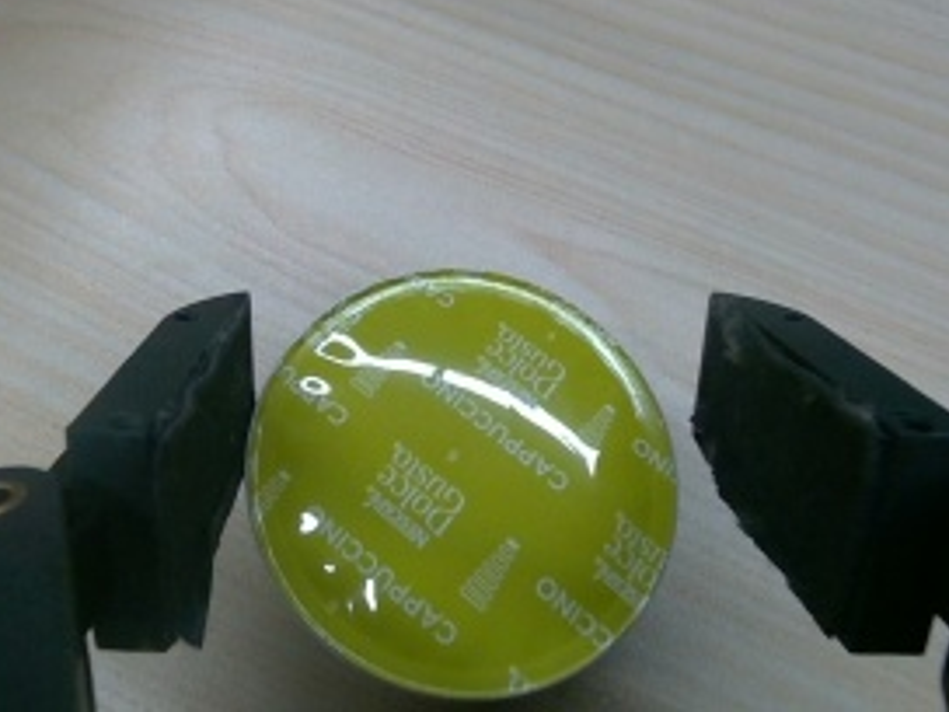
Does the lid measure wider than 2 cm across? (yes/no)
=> yes
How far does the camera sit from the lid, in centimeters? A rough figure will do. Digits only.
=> 8
